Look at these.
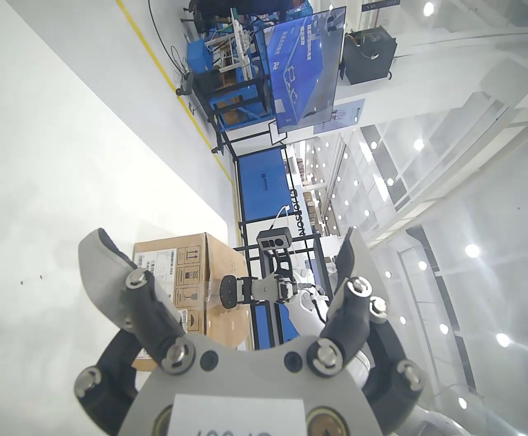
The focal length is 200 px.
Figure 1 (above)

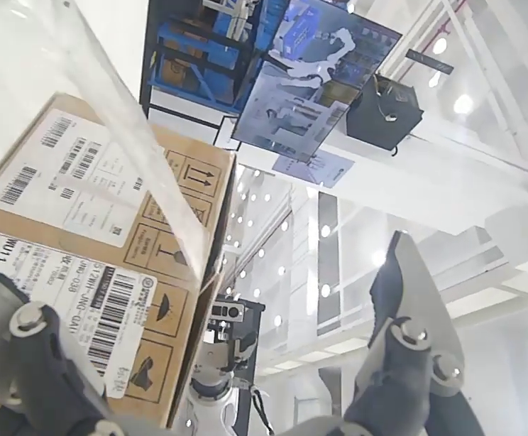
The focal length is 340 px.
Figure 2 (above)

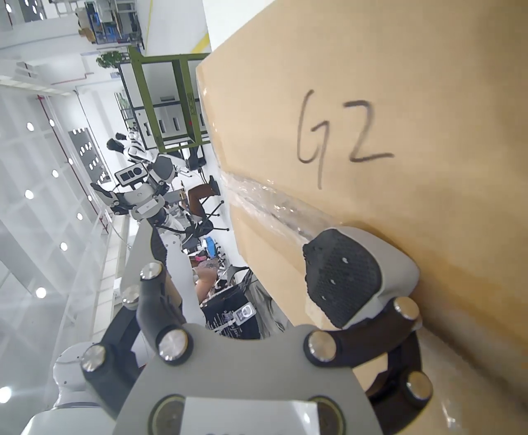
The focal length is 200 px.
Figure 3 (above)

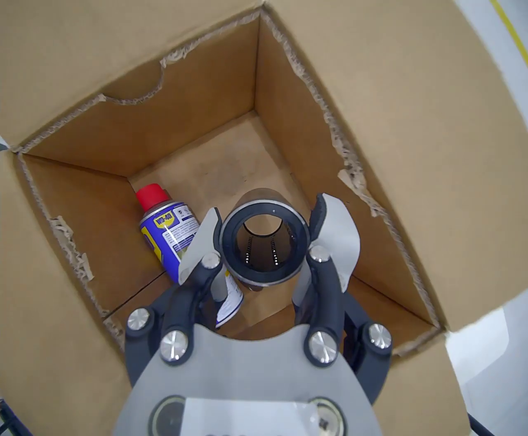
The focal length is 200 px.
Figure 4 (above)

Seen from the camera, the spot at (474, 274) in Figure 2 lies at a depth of 4.8 m.
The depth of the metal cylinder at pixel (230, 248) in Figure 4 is 0.1 m.
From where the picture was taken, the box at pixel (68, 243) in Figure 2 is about 0.2 m away.
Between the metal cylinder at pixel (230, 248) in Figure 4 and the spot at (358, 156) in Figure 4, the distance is 0.1 m.
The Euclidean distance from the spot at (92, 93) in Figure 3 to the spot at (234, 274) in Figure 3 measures 6.7 m.
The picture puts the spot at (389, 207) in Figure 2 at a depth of 4.7 m.
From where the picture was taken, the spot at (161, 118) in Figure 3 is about 1.7 m away.
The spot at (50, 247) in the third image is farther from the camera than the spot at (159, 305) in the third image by 4.1 m.
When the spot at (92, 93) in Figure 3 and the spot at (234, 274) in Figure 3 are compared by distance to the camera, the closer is the spot at (234, 274) in Figure 3.
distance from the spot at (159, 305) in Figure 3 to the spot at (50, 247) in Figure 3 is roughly 6.3 m
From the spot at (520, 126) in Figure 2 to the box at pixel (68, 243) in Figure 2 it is 5.2 m.
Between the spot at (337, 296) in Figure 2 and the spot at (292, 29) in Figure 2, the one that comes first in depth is the spot at (292, 29) in Figure 2.
